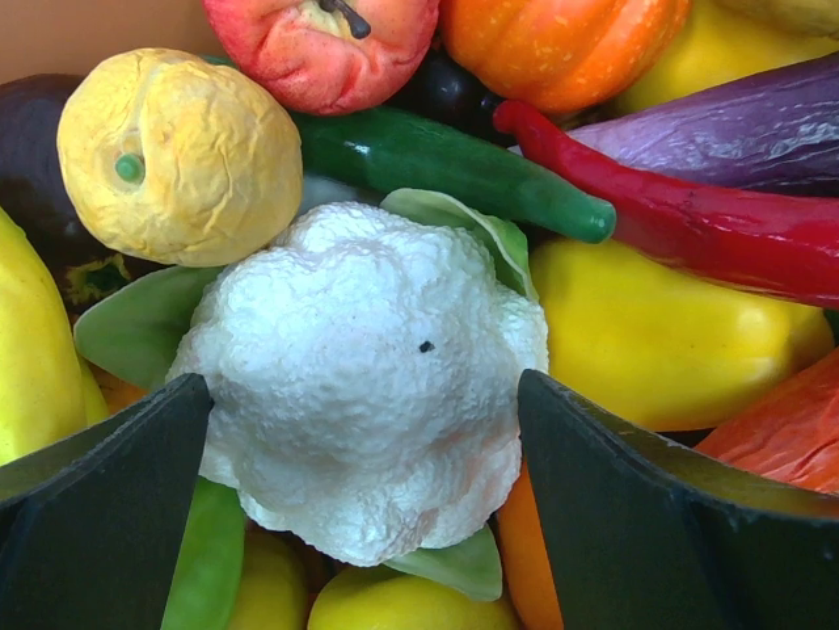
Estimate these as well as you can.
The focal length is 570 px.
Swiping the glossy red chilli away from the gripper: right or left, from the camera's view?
Right.
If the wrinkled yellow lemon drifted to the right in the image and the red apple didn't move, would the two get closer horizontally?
Yes.
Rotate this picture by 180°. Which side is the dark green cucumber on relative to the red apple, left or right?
Left.
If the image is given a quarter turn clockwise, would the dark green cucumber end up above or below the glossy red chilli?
Above.
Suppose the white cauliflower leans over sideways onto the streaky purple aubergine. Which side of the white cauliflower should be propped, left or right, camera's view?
Right.
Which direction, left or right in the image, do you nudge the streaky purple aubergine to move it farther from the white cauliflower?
Right.
